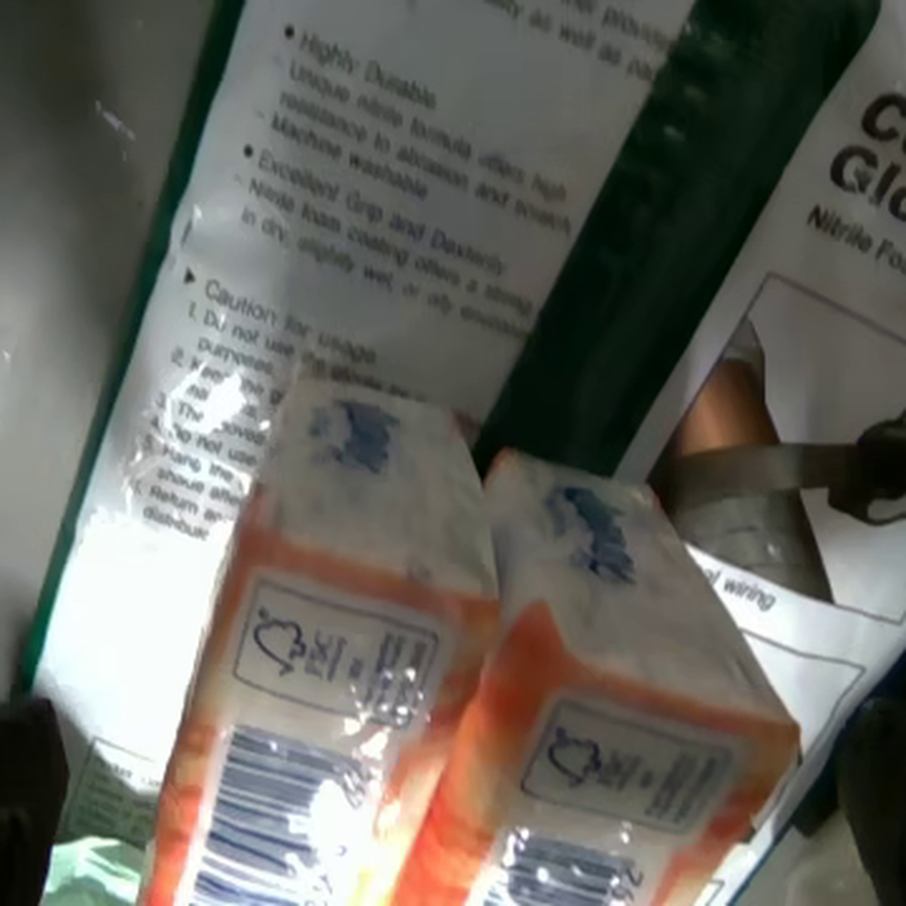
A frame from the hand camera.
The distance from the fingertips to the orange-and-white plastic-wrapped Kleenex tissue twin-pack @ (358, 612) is 0.035 m.
